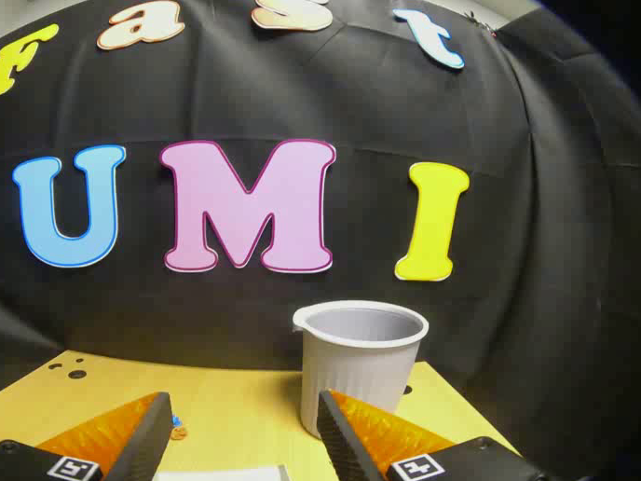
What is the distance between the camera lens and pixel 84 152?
47.1 cm

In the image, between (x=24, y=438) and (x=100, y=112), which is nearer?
(x=24, y=438)

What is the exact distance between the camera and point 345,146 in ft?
1.980

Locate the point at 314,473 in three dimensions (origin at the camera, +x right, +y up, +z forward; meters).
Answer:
(0.023, -0.405, 0.332)

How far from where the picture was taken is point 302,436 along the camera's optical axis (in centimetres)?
42.9

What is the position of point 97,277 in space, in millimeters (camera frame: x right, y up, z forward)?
(-501, -87, 533)

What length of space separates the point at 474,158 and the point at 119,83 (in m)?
0.861

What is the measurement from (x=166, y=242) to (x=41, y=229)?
334mm

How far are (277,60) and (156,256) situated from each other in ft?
1.849

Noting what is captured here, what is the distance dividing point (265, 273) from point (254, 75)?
1.608ft

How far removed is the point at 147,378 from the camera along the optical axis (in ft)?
1.774

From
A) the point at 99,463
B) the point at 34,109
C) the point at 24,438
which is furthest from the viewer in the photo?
the point at 34,109

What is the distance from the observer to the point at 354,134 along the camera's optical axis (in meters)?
0.603

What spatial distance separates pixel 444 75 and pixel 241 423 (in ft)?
3.356

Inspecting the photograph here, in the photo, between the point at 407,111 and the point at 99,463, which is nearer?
the point at 99,463

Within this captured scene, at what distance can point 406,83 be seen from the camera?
60.8 centimetres

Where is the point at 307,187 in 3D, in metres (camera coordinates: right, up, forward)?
(-0.022, 0.121, 0.596)

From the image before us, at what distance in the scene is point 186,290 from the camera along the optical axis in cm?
58.5

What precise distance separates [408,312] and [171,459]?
1.653ft

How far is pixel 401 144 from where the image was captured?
626 mm

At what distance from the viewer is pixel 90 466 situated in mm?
42

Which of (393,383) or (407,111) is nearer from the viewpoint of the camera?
(393,383)

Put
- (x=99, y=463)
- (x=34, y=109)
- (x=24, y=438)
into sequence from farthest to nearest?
(x=34, y=109) > (x=24, y=438) > (x=99, y=463)
